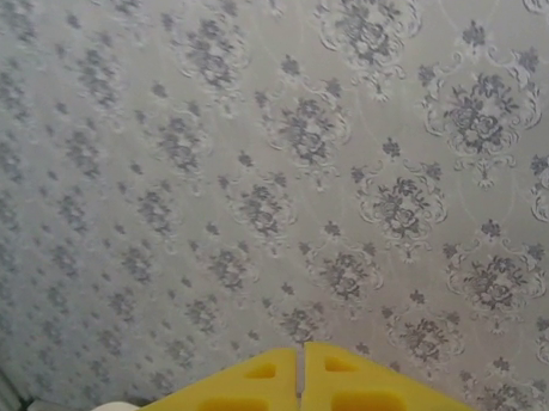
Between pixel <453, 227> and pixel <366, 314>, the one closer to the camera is pixel <453, 227>.
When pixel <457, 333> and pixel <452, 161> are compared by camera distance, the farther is pixel <457, 333>.
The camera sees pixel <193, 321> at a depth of 20 inches.
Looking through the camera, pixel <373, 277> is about 15 inches away.
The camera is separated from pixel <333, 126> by 13 inches.
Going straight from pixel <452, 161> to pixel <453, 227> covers 2 inches.
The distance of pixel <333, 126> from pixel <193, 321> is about 12 inches.
